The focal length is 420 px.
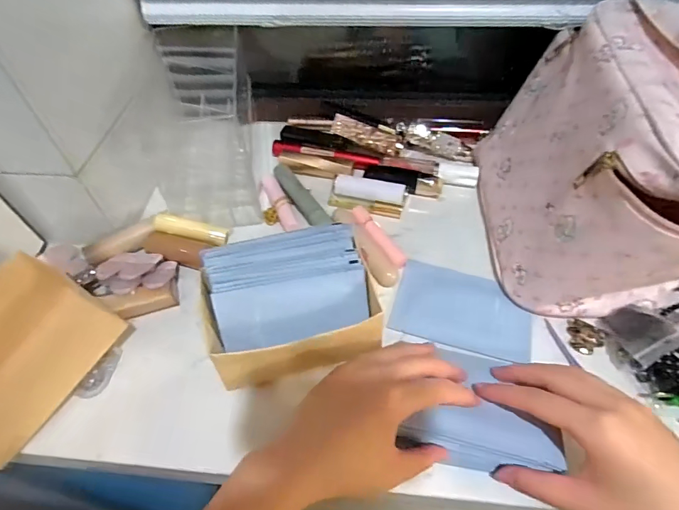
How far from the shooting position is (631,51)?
31.6cm

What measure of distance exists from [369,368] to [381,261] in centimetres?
13.9

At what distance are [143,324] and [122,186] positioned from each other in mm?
144

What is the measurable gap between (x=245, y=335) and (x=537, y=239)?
24.5 cm

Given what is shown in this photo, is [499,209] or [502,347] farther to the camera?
[499,209]

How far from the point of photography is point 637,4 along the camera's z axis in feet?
1.163

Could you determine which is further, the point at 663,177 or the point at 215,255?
the point at 215,255

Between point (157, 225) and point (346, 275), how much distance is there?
0.673 ft

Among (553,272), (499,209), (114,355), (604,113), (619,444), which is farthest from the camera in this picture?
(499,209)

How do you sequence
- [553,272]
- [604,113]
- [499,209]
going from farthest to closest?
[499,209], [553,272], [604,113]

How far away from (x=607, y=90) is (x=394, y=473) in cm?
29.9

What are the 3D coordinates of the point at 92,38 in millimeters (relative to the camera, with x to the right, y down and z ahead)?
(-216, -189, 369)

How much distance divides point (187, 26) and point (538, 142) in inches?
15.55

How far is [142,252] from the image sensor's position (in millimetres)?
411

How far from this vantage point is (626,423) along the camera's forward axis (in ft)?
0.806

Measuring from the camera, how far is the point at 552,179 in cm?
33.9

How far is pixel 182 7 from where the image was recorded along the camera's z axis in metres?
0.460

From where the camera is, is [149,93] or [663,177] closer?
[663,177]

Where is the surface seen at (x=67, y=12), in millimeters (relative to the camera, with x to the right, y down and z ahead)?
(-221, -197, 343)

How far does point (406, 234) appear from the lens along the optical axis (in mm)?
440

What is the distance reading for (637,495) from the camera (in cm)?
23.1

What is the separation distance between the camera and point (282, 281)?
0.331 metres

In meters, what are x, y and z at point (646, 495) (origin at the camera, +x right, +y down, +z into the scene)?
(0.167, 0.131, 0.230)
